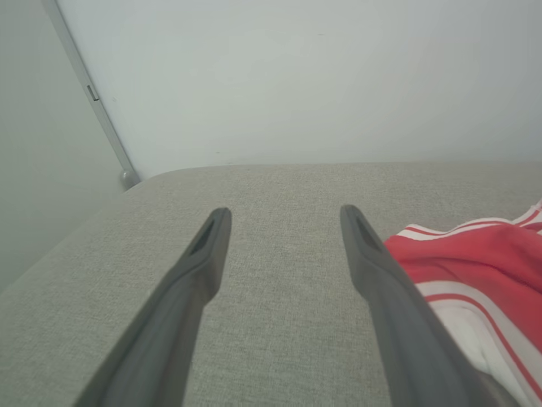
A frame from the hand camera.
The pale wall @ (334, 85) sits 52.4 centimeters from the camera.
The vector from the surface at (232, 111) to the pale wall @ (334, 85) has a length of 23.4 centimeters.
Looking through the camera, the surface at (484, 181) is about 29.2 centimeters away.
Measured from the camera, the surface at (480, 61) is 42.3 centimeters away.
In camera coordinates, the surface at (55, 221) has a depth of 64.7 centimeters.
